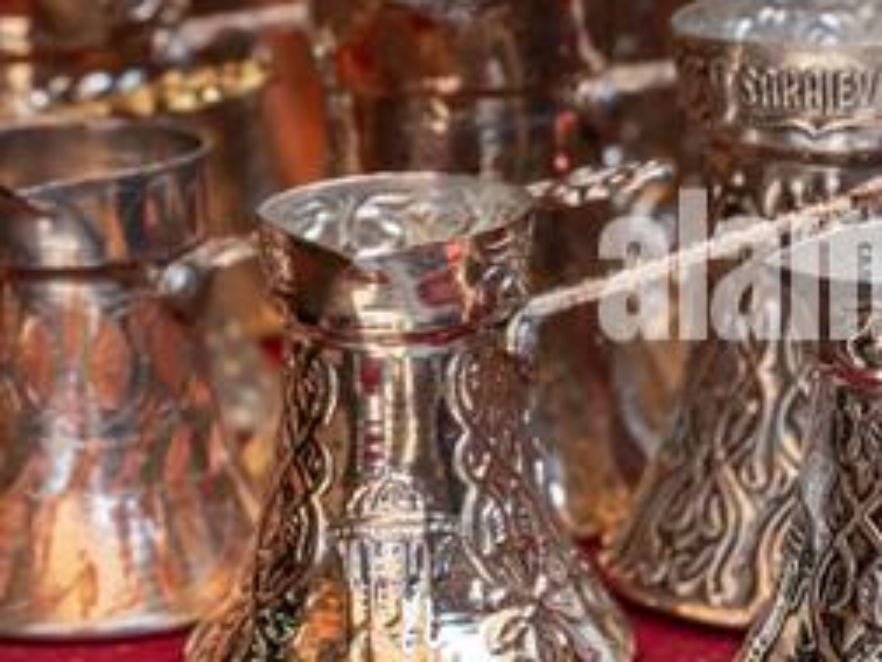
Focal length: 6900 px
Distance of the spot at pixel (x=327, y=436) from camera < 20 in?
No.
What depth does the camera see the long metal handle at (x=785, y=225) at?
Around 131.5 cm.
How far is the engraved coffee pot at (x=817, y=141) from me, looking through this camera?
The engraved coffee pot at (x=817, y=141) sits about 132.1 cm away.
